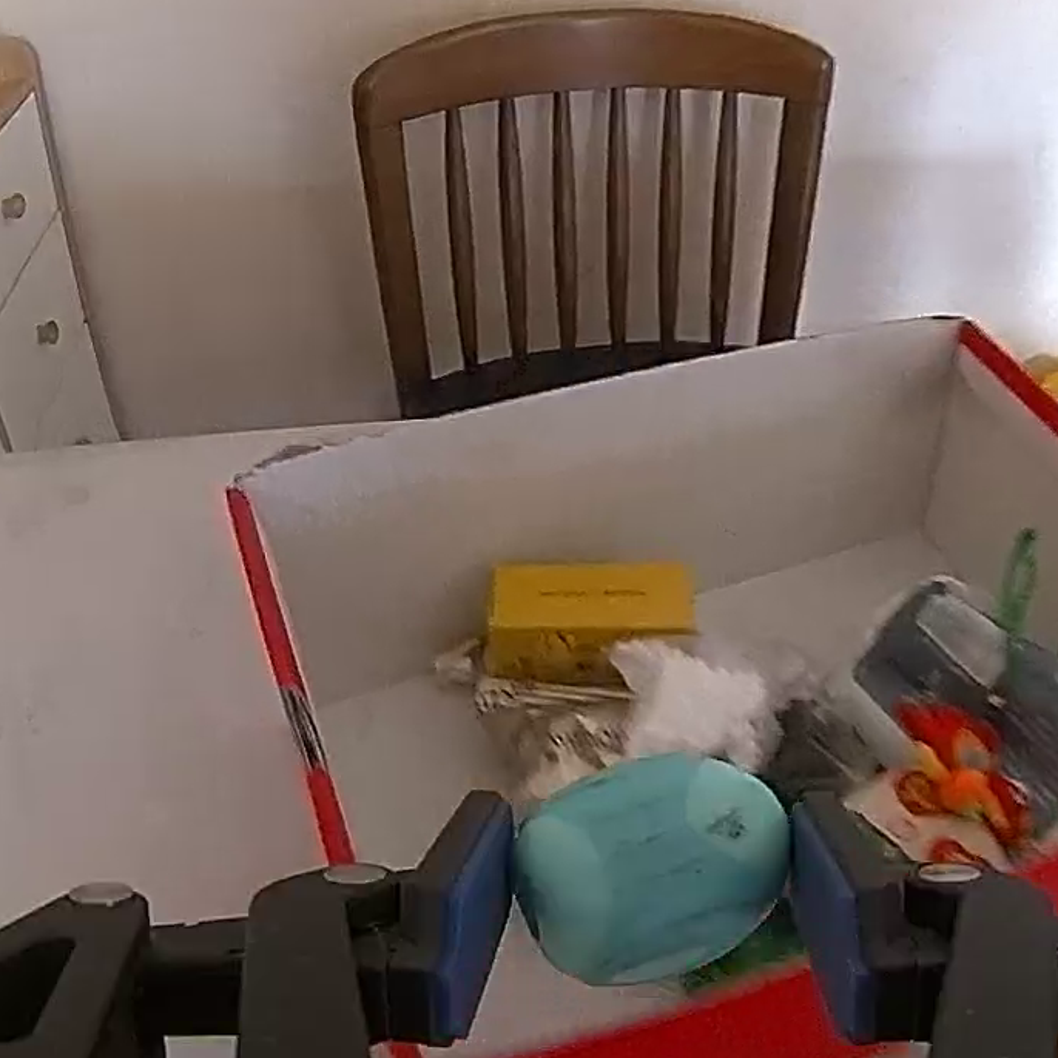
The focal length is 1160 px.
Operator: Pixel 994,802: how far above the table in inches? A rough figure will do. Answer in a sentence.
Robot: Its height is 2 in.
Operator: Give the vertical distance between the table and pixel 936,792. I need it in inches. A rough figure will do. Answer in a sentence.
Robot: Its height is 2 in.
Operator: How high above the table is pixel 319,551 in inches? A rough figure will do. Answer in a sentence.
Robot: Its height is 3 in.
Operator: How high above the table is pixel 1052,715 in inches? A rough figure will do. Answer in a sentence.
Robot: Its height is 2 in.
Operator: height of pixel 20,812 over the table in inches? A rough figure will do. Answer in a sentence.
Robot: It's 0 in up.
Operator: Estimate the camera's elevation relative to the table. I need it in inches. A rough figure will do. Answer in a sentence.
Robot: It's 13 in up.
